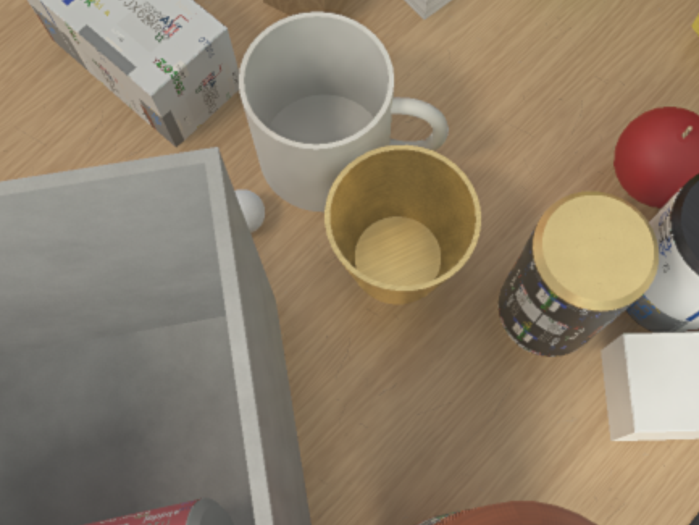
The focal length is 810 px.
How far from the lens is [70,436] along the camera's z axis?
50.4 cm

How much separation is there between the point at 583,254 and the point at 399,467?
18.1 centimetres

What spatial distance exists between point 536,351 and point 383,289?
116 millimetres

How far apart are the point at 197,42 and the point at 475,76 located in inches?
7.82

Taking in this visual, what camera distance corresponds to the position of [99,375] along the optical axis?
516 mm

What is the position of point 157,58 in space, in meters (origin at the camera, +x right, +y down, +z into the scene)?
(-0.119, -0.126, 0.510)

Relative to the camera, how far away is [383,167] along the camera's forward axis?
49.5 centimetres

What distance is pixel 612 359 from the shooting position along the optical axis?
0.493m

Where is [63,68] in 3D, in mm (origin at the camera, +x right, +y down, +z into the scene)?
(-204, -138, 591)

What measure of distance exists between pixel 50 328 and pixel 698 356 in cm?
38.5

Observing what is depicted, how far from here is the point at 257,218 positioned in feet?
1.733

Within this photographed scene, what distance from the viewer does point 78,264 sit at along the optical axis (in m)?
0.399

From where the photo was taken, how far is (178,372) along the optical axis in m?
0.515

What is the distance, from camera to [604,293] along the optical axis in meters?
0.404

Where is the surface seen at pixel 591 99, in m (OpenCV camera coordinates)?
(0.174, -0.117, 0.577)

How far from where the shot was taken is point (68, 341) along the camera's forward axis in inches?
20.42
